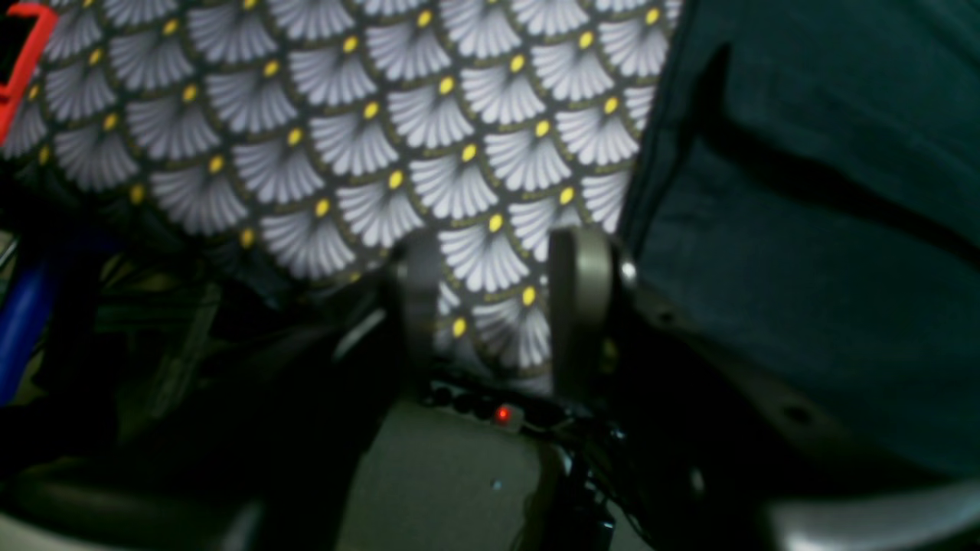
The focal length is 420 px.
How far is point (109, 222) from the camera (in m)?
0.143
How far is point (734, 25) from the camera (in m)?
0.163
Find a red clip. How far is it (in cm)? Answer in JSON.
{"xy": [39, 37], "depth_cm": 14.5}
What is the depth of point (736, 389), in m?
0.062
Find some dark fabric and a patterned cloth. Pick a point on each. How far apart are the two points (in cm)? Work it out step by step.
Dark fabric: at (801, 228), depth ≈ 15.1 cm
Patterned cloth: at (273, 131), depth ≈ 14.7 cm
Gap in the image plane ≈ 19.3 cm
Depth gap = 15.1 − 14.7 = 0.4 cm
Total distance = √(gap in the image plane² + depth gap²) = √(19.3² + 0.4²) = 19.3 cm
